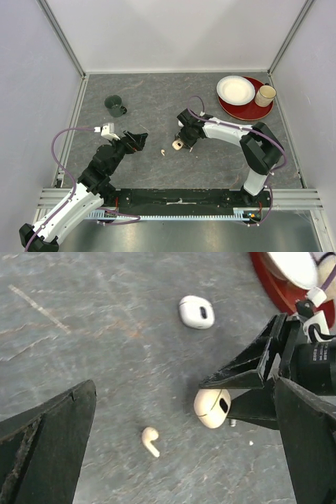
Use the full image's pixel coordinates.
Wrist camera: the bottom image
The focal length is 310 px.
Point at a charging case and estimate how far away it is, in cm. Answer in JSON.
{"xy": [209, 408], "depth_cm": 33.3}
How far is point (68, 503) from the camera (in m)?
0.12
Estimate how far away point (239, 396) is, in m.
0.37
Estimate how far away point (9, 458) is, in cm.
7.8
